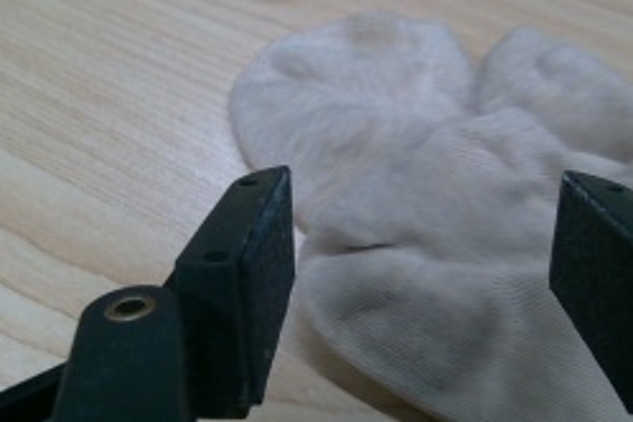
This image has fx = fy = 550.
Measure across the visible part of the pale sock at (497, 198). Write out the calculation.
Physical size ~ 9.9 cm
Endpoints: (391, 385), (581, 51)
Size in pixels = sqrt((581 - 391)**2 + (385 - 51)**2) = 384 px
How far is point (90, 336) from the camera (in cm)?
6.3
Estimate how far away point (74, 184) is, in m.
0.154
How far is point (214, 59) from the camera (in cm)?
17.9
